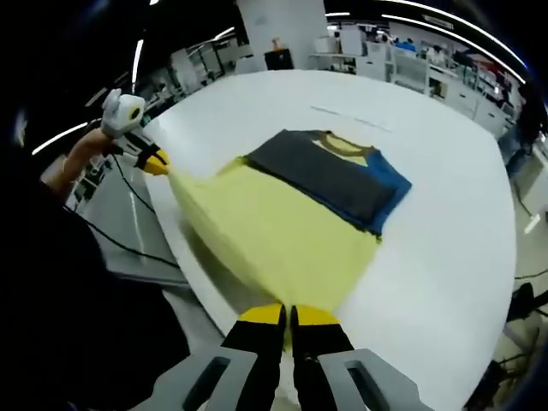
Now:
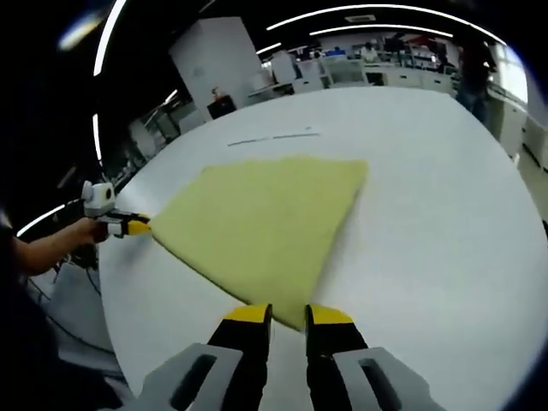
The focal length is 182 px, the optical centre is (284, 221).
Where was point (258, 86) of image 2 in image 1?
[320, 49]
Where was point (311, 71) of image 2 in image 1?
[377, 54]
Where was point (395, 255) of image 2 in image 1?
[426, 228]
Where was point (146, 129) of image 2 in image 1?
[189, 60]
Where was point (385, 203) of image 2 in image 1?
[427, 200]
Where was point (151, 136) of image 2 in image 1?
[192, 67]
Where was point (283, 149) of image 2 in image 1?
[366, 134]
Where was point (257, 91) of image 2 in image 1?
[318, 53]
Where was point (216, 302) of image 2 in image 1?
[327, 225]
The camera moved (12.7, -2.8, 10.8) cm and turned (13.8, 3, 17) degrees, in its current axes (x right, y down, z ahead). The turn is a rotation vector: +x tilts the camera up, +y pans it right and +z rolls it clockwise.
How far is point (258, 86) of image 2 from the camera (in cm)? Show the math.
Match in image 1: (320, 49)
Lens distortion: too large to triangulate
Depth by eye ≈ 208.0 cm
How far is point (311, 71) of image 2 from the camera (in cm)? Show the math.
Match in image 1: (377, 54)
Lens distortion: too large to triangulate
Depth by eye ≈ 168.6 cm
